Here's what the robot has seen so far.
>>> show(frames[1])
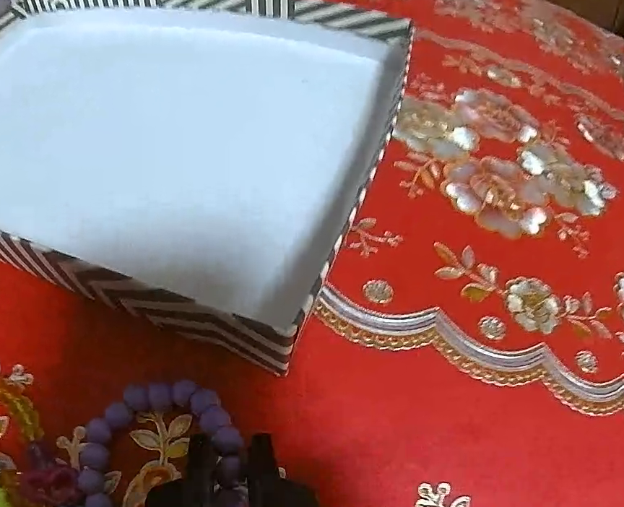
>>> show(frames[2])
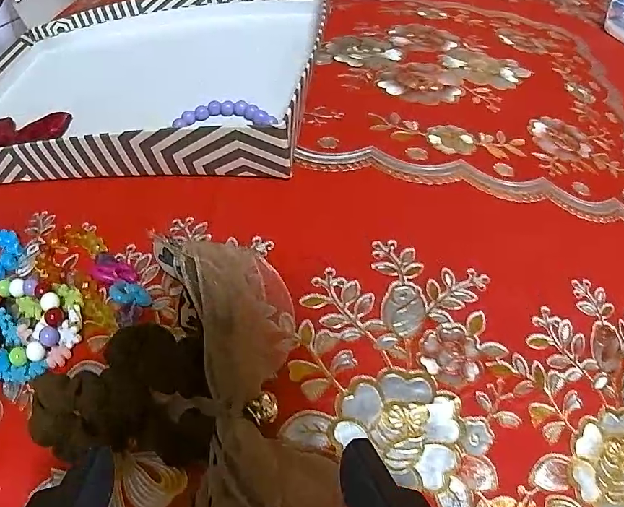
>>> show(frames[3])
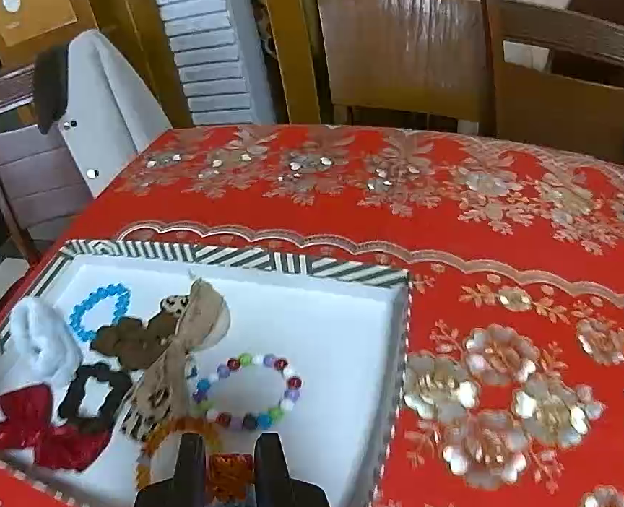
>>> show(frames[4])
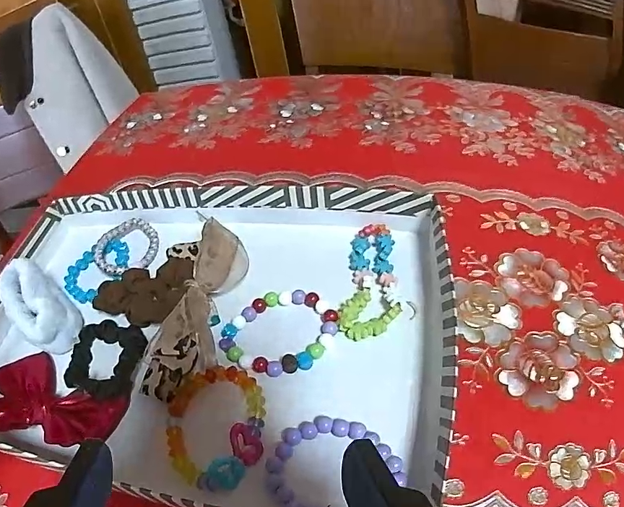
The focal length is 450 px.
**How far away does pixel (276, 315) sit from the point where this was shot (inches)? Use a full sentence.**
Looking through the camera, pixel (276, 315) is about 11.3 inches away.

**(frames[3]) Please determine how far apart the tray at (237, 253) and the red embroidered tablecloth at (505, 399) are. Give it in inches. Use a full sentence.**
The red embroidered tablecloth at (505, 399) lies at a distance from the tray at (237, 253) of about 9.3 inches.

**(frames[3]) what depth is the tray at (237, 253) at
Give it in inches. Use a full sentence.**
Looking through the camera, the tray at (237, 253) is about 14.2 inches away.

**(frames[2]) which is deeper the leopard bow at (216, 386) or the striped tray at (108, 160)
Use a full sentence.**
Ranking the leopard bow at (216, 386) and the striped tray at (108, 160) by depth, the farther comes out as the striped tray.

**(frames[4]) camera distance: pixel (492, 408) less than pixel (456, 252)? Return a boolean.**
True

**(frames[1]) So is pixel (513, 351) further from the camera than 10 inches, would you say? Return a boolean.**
False

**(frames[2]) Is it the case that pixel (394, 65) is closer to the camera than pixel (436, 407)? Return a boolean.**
False

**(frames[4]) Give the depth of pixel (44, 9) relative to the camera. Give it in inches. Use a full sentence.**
Pixel (44, 9) has a depth from the camera of 25.9 inches.

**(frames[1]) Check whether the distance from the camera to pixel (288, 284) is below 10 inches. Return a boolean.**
True

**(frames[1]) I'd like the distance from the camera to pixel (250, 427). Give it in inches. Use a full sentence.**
Relative to the camera, pixel (250, 427) sits at a depth of 5.6 inches.

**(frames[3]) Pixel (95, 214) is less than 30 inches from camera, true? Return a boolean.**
True

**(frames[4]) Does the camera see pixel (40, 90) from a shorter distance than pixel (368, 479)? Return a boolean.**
False

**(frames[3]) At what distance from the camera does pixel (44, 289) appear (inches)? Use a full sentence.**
The z-distance from the camera to pixel (44, 289) is 14.5 inches.

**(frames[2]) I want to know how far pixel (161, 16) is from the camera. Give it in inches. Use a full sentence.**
The distance from the camera to pixel (161, 16) comes out to 14.9 inches.

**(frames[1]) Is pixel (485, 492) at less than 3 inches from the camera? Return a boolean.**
False

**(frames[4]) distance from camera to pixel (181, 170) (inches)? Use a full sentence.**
Pixel (181, 170) sits 17.1 inches from the camera.

